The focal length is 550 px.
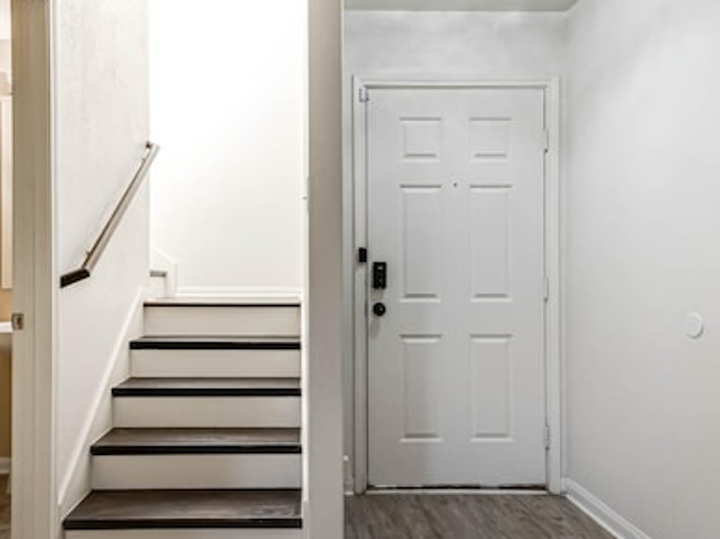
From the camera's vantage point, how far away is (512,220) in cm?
276

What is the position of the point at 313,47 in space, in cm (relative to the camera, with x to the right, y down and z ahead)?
(-15, -70, 171)

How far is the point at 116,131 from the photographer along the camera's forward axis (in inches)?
94.6

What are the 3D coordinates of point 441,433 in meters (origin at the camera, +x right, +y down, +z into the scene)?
(0.39, 0.80, 2.71)

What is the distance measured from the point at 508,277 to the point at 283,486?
57.3 inches

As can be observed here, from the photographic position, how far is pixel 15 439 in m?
1.68

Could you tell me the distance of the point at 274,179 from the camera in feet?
11.4

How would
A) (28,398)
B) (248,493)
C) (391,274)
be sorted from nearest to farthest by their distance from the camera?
(28,398) < (248,493) < (391,274)

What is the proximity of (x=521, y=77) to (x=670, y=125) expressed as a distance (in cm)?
87

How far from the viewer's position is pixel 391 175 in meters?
2.69

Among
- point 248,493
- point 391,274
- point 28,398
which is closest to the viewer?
point 28,398

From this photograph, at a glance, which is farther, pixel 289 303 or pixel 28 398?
pixel 289 303

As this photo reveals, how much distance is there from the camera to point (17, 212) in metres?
1.69

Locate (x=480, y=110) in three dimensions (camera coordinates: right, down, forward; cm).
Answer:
(58, -78, 274)

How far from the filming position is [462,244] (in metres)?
2.73

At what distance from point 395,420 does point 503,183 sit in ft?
4.17

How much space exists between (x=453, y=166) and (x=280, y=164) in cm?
123

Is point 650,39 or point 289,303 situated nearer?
point 650,39

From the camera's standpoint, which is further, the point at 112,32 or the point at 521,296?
the point at 521,296

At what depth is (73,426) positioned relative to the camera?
1.88m

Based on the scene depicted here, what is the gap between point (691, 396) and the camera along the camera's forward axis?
6.40 ft

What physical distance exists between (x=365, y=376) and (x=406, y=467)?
49 centimetres

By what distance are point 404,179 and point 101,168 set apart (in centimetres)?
139
